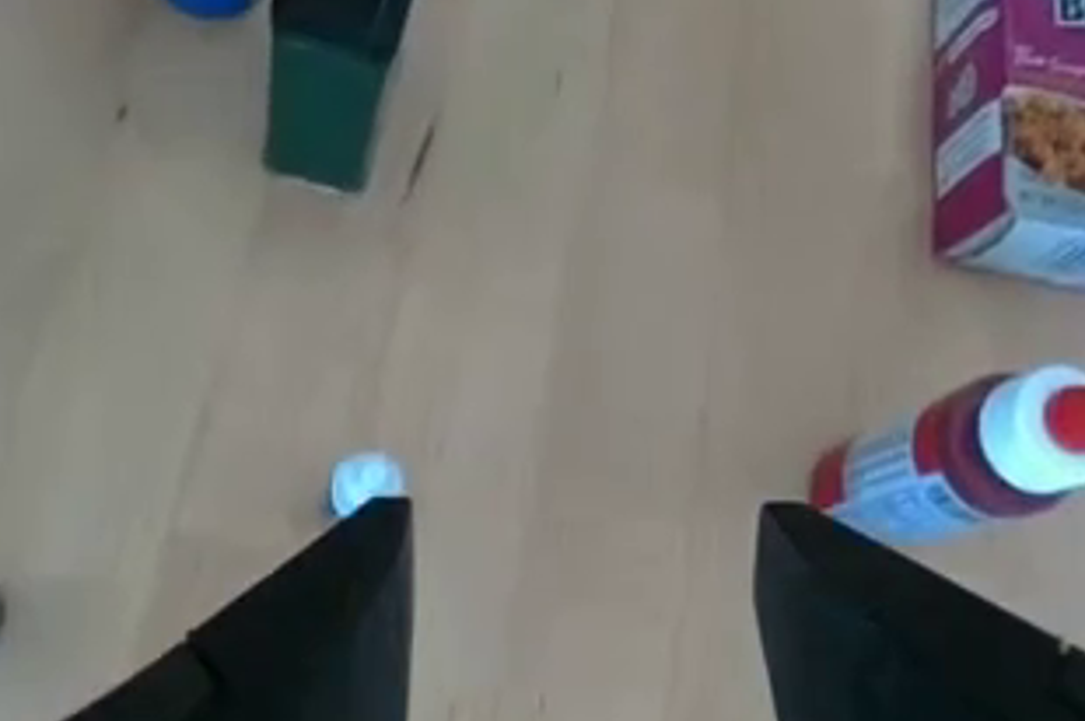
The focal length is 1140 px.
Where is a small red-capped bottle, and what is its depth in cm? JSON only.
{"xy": [1013, 446], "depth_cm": 25.5}
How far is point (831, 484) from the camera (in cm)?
32.9
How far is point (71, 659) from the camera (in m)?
0.289
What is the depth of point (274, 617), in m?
0.078
